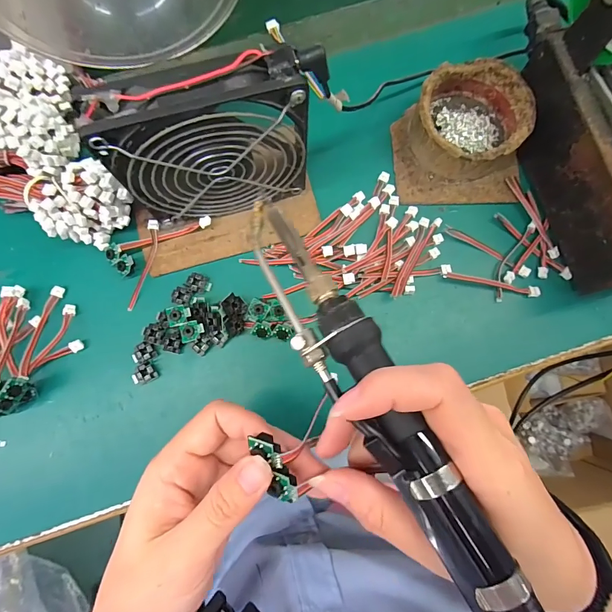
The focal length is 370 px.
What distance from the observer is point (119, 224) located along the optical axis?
10.94 inches

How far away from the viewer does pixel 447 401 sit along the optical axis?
0.402ft

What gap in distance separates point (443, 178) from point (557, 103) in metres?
0.09

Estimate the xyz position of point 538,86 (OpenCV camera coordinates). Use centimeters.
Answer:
(17.2, -16.3, 27.4)

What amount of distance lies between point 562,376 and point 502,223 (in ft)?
2.71

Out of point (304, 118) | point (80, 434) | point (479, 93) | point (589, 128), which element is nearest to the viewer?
point (304, 118)

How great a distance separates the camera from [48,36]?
0.27 m

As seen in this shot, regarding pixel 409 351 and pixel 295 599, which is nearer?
pixel 295 599

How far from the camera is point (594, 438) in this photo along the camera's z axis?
981mm

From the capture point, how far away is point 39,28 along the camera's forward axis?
0.857ft

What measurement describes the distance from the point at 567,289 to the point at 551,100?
0.14m

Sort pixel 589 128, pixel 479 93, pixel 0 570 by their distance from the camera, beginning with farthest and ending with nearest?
pixel 0 570 > pixel 479 93 > pixel 589 128

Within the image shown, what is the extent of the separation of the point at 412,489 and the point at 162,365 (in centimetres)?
20.9

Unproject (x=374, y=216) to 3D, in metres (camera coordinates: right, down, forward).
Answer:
(0.056, -0.073, 0.302)

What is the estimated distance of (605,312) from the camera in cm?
29.6

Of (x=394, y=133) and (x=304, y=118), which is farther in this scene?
(x=394, y=133)

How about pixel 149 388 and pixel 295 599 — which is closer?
pixel 295 599

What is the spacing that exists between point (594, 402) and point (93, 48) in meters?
1.20

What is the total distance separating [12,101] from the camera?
25.6 centimetres

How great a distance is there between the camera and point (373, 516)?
0.14 m

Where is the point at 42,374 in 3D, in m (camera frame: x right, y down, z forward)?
(-0.204, 0.053, 0.279)

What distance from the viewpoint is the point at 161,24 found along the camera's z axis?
298 mm

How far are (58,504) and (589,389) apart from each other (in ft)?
3.81
